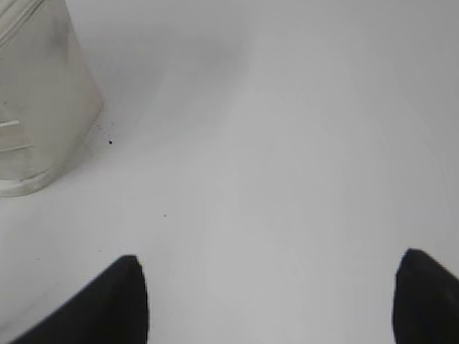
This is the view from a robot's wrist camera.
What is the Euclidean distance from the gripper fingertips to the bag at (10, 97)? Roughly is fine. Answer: 12 inches
